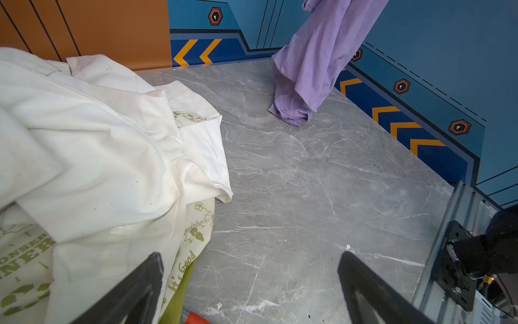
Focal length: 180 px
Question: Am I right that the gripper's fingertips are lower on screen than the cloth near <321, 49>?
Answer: yes

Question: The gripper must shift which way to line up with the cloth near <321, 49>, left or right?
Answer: right

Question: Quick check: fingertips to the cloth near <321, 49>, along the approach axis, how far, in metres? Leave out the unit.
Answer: 0.391

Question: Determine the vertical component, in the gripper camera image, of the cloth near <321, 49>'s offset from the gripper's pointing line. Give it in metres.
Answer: up 0.111

